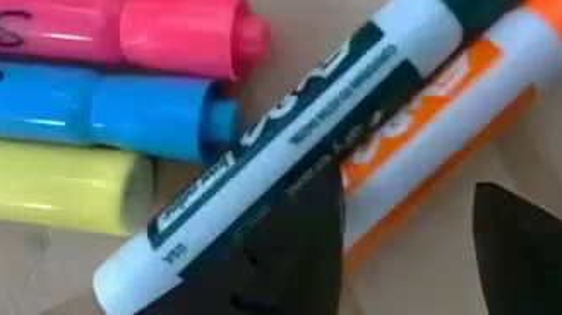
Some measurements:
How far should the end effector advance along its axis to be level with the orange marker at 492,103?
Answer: 0.009 m
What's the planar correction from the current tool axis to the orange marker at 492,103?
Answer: right 0.017 m, then up 0.018 m
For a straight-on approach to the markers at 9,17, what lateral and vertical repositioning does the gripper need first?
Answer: left 0.081 m, then up 0.034 m
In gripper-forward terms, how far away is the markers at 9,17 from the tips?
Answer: 0.015 m
